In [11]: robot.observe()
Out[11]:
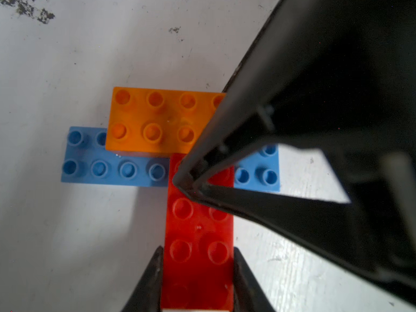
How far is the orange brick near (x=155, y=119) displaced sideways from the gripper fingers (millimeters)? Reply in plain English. The left-right offset of the orange brick near (x=155, y=119) with respect to the end effector is 21 mm to the left.
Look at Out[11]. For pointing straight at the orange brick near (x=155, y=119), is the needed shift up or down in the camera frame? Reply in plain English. For the jaws to point directly at the orange brick near (x=155, y=119), the camera frame direction is up.
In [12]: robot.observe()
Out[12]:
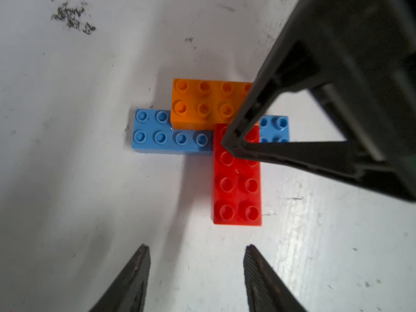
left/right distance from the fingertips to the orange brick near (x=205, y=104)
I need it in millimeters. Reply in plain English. Laterally, the orange brick near (x=205, y=104) lies away from the gripper tips by 6 mm to the right.
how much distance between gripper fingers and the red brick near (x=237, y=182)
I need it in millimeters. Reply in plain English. Distance from the claw tips to the red brick near (x=237, y=182) is estimated at 48 mm.
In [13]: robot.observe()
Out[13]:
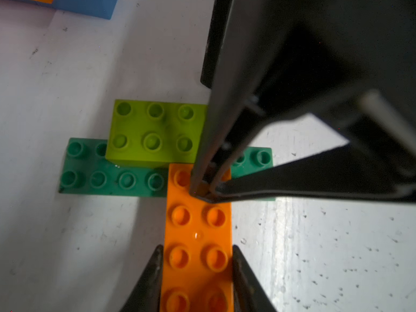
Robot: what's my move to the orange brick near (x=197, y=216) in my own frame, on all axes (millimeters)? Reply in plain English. To bring the fingertips to the orange brick near (x=197, y=216), the gripper must move 0 mm to the right, 23 mm up and 1 mm forward.
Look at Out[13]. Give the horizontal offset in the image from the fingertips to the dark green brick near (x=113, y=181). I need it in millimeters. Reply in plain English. The left/right gap between the gripper fingers and the dark green brick near (x=113, y=181) measures 49 mm to the left.
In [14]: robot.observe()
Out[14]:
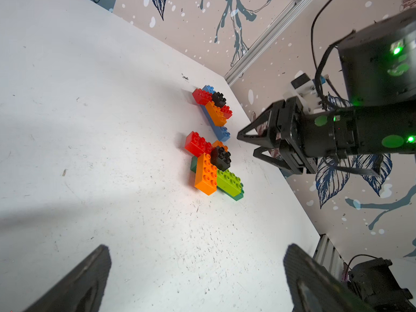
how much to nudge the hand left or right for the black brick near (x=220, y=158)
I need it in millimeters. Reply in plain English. The left-right offset of the black brick near (x=220, y=158) with respect to the end effector is 43 mm to the right.
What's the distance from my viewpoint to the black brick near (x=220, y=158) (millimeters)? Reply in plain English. Seen from the camera, the black brick near (x=220, y=158) lies at a depth of 320 mm.
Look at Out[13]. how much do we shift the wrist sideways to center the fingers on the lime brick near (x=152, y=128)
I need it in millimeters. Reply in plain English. The sideways correction needed to align the end effector with the lime brick near (x=152, y=128) is 24 mm to the left.
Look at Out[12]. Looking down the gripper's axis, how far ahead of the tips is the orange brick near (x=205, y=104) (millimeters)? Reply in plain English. Depth-wise, along the approach, the orange brick near (x=205, y=104) lies in front of the fingers by 65 mm.
